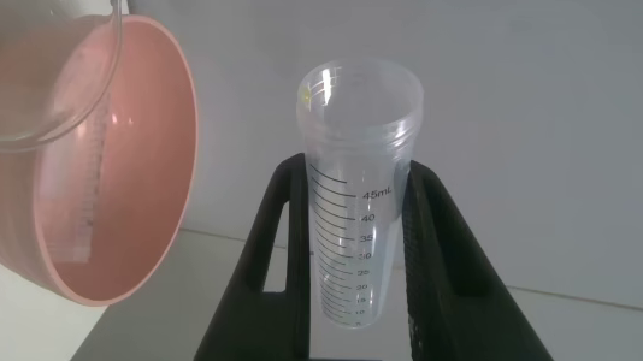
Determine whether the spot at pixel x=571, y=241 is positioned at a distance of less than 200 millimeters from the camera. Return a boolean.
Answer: false
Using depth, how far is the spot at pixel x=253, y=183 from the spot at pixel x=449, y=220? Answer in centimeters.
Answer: 29.9
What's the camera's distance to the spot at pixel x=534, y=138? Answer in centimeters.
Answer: 31.7
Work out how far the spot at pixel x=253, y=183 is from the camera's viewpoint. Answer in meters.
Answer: 0.379
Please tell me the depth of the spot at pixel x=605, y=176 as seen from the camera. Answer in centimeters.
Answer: 32.9
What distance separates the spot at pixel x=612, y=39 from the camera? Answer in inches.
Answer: 10.6
